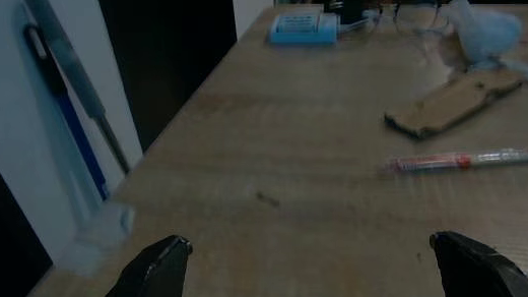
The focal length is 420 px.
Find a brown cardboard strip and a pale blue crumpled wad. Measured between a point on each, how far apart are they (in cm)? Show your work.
Brown cardboard strip: at (452, 105), depth ≈ 34.8 cm
Pale blue crumpled wad: at (488, 31), depth ≈ 42.3 cm
Difference across the image ≈ 11.3 cm
Depth difference = 42.3 - 34.8 = 7.5 cm
Straight-line distance = √(difference across the image² + depth difference²) = √(11.3² + 7.5²) = 13.6 cm
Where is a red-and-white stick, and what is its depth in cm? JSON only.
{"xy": [492, 158], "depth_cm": 28.5}
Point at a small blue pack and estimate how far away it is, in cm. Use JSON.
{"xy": [300, 24], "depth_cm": 52.1}
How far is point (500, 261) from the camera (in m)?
0.080
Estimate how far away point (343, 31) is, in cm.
53.7
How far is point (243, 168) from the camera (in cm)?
30.1
